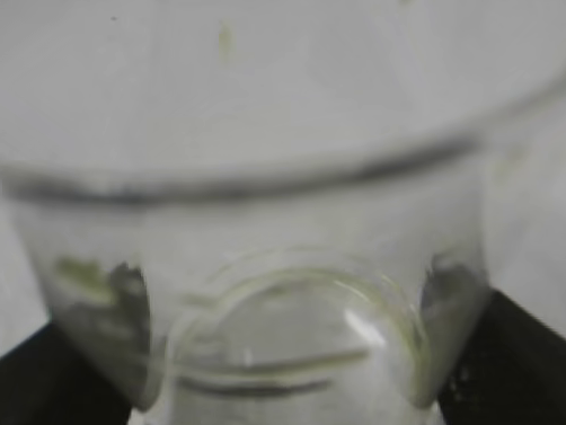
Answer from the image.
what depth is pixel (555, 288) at ~12.3 centimeters.
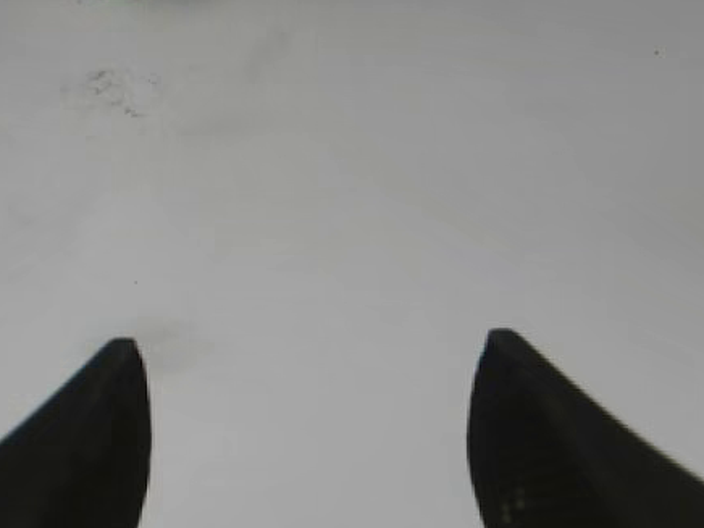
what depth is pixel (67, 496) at ~8.2 centimeters.
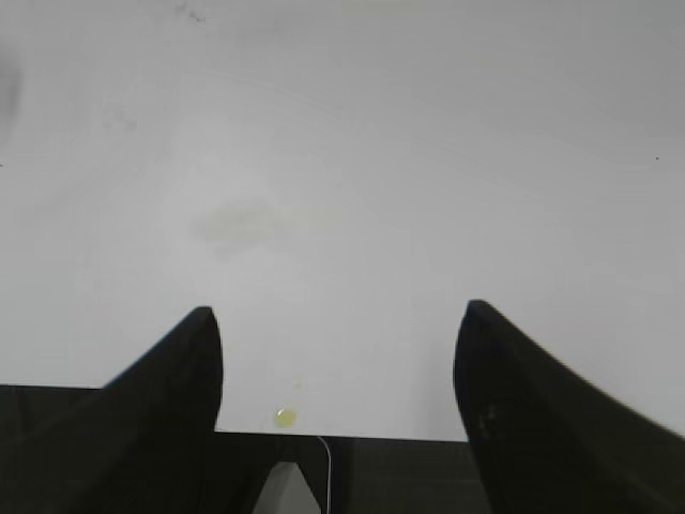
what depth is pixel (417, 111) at ~37.0 centimeters.
